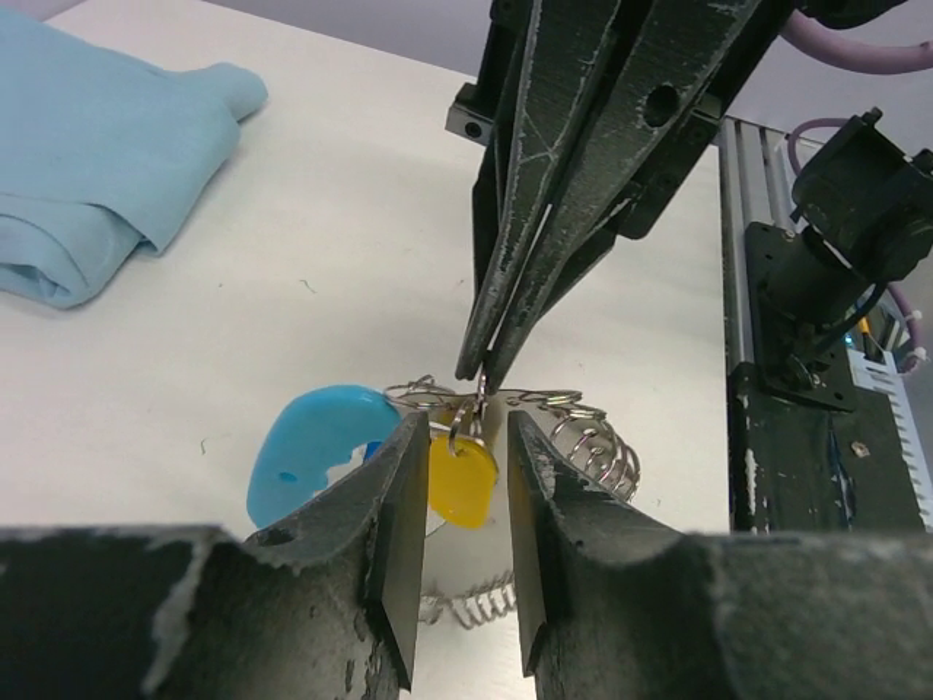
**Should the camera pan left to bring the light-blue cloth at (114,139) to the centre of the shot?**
yes

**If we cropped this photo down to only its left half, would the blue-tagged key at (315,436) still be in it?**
yes

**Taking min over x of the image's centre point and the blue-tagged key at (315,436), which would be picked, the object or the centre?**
the object

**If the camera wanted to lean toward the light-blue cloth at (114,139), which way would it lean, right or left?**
left

